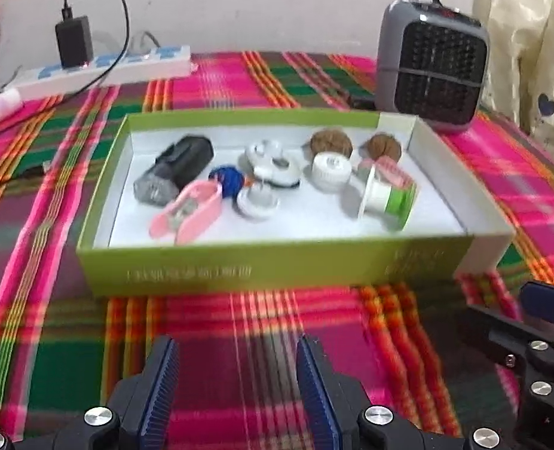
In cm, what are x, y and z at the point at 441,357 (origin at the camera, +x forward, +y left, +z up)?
(16.2, -8.3, -6.4)

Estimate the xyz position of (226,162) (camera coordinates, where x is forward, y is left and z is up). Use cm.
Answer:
(26.7, 3.6, 4.6)

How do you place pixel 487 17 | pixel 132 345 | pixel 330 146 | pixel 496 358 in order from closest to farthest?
1. pixel 496 358
2. pixel 132 345
3. pixel 330 146
4. pixel 487 17

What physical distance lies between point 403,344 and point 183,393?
0.106 meters

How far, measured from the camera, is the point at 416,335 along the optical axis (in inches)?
6.72

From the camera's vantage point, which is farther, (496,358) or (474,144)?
(474,144)

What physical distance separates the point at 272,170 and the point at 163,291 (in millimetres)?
108

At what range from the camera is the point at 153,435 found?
74mm

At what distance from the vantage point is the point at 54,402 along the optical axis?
12.5 centimetres

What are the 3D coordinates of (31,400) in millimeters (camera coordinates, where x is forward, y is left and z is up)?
(123, 108, -77)

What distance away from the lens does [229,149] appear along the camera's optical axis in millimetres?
280

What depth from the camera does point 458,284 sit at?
19.8cm

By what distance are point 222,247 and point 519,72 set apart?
30.93 inches

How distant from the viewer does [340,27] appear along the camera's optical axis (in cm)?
58.7

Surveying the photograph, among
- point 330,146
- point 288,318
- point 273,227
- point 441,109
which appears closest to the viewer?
point 288,318

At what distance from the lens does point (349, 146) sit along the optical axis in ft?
0.871

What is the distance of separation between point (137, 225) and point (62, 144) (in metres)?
0.151

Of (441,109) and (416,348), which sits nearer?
(416,348)

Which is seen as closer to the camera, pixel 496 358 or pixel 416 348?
pixel 496 358

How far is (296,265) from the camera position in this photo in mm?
170

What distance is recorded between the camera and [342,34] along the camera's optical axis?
0.596m

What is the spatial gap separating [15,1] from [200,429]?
2.187 feet

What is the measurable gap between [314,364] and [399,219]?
0.152 m
